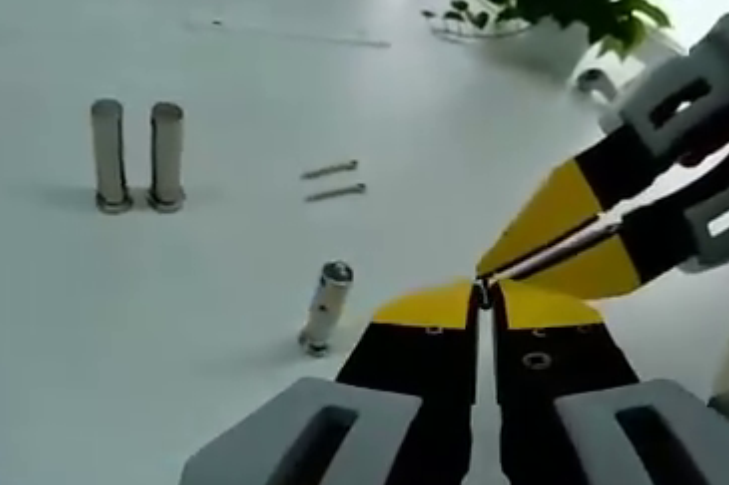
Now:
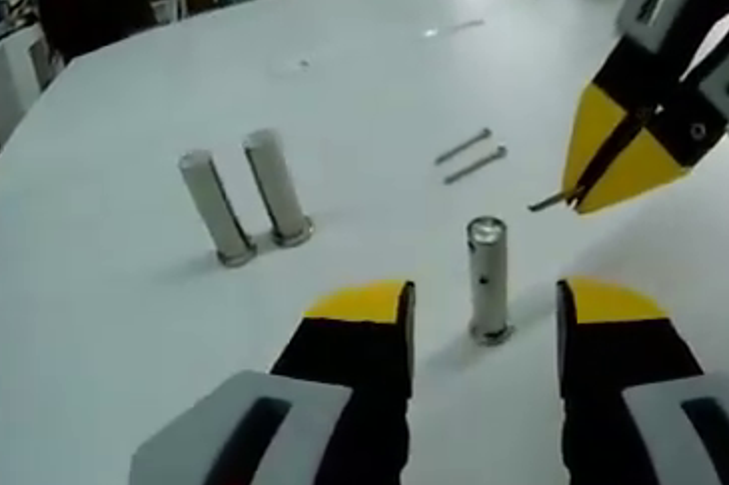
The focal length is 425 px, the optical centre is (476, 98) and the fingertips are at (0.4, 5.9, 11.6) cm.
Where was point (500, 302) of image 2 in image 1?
[330, 326]
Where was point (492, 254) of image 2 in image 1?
[337, 293]
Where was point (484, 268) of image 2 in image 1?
[326, 300]
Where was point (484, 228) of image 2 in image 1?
[339, 273]
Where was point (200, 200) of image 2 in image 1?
[98, 141]
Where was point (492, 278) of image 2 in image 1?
[330, 308]
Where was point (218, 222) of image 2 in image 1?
[107, 165]
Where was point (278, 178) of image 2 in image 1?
[173, 150]
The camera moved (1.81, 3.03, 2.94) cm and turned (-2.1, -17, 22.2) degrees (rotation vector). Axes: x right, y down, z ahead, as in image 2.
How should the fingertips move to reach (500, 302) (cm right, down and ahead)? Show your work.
In image 1: (330, 326)
Lens distortion: too large to triangulate
Estimated depth ~ 14.8 cm
Right of the camera ~ 0.9 cm
Down from the camera ~ 7.8 cm
From the fingertips = (right, down, depth) - fingertips = (0.9, 7.8, 14.8) - (0.4, 5.9, 11.6) = (0.5, 1.9, 3.2) cm
Between the fingers? no
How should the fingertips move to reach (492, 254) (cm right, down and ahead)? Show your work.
In image 1: (337, 293)
Lens distortion: too large to triangulate
Estimated depth ~ 13.4 cm
Right of the camera ~ 0.5 cm
Down from the camera ~ 5.2 cm
From the fingertips = (right, down, depth) - fingertips = (0.5, 5.2, 13.4) - (0.4, 5.9, 11.6) = (0.1, -0.7, 1.8) cm
Between the fingers? no
